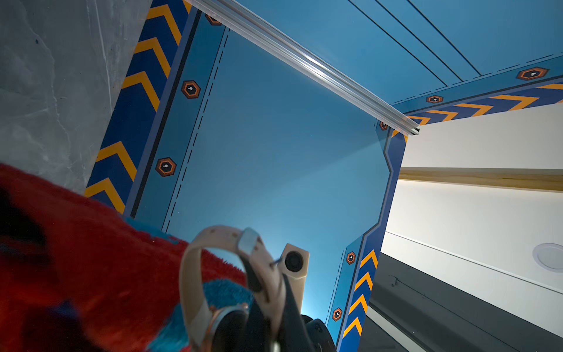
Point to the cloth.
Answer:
(91, 258)

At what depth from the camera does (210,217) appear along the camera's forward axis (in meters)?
0.54

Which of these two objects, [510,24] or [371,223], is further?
[371,223]

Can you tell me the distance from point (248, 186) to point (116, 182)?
31.4 centimetres

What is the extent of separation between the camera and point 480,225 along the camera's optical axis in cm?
133.9

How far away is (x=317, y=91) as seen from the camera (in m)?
0.65

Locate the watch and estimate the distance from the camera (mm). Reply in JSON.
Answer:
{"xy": [194, 274], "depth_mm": 76}

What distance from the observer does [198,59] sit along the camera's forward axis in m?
0.52

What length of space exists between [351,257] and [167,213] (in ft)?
2.09

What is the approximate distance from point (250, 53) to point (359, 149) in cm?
48.1

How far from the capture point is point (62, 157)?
0.27 meters

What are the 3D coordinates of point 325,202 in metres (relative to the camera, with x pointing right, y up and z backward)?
(0.172, -0.096, -0.682)

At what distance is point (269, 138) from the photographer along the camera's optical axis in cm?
59.7

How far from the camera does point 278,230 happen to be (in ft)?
2.02

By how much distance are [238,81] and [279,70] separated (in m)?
0.13

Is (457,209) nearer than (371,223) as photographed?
No

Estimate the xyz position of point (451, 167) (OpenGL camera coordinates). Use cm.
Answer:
(132.8, 4.0, -148.9)

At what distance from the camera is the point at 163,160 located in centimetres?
49.3

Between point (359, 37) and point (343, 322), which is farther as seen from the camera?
point (343, 322)
